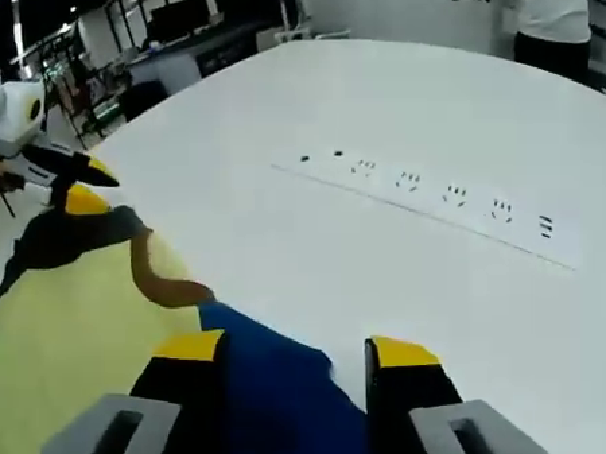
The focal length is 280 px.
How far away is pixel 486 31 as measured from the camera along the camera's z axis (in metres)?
1.41

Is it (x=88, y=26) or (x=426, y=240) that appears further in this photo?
(x=88, y=26)

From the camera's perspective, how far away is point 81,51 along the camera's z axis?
172.9 cm

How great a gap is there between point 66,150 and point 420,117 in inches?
16.49

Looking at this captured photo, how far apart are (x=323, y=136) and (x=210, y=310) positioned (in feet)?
0.71

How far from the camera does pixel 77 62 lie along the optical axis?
1760 mm

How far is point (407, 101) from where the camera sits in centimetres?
33.8

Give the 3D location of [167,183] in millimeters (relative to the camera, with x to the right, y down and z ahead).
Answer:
(-152, -47, 291)

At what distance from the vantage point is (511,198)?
0.630 ft

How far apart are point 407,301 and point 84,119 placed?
198.62 inches

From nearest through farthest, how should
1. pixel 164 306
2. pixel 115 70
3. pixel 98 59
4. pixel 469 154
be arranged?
pixel 164 306 → pixel 469 154 → pixel 115 70 → pixel 98 59

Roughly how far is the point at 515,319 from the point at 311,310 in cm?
12.7

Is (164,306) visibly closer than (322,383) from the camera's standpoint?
No

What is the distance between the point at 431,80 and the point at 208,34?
7.322ft

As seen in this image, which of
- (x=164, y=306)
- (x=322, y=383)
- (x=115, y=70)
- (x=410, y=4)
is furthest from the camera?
(x=115, y=70)

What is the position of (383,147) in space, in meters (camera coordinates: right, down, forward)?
(0.081, -0.078, 0.268)

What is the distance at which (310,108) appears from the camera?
364mm

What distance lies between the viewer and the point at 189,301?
0.577 feet

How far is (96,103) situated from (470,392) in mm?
4570

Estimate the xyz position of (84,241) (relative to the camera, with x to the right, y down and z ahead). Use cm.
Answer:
(-23.7, 2.1, 24.2)

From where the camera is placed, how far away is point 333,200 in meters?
0.23

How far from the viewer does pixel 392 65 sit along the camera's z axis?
1.533 feet

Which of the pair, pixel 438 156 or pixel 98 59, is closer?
pixel 438 156
